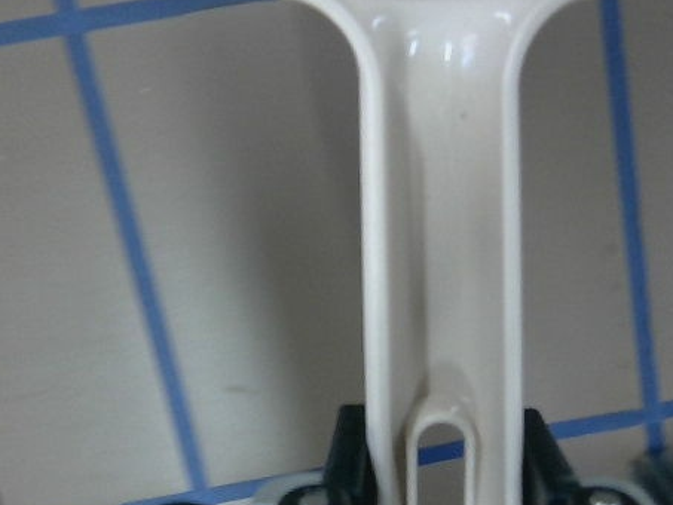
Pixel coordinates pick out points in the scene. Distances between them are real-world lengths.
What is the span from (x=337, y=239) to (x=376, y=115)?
18.3 centimetres

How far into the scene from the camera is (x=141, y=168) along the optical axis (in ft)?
1.04

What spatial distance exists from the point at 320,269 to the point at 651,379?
17.5cm

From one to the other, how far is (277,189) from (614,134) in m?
0.16

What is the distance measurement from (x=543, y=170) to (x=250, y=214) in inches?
5.46

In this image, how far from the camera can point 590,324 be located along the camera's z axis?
13.03 inches

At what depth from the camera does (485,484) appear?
141 millimetres

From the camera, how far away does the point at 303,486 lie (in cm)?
11.0

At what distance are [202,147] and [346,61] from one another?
7.5 centimetres

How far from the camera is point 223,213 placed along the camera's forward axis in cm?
31.8

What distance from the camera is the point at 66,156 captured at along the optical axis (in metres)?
0.32

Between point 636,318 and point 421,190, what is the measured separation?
232 mm

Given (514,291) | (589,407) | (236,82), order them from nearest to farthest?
(514,291)
(236,82)
(589,407)

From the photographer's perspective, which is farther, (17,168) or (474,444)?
(17,168)

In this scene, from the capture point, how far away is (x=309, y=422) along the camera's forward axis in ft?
1.08

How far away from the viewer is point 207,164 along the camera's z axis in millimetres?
315

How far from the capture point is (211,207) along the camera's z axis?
0.32 metres

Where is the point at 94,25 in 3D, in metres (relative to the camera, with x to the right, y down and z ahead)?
(-0.104, -0.098, 0.309)

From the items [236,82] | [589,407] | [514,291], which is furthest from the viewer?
[589,407]

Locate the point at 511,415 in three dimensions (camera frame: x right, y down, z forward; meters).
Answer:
(0.035, 0.032, 0.134)

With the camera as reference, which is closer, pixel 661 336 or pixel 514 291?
pixel 514 291

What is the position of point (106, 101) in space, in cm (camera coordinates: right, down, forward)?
(-10.1, -6.6, 31.3)

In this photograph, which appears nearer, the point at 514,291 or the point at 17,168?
the point at 514,291
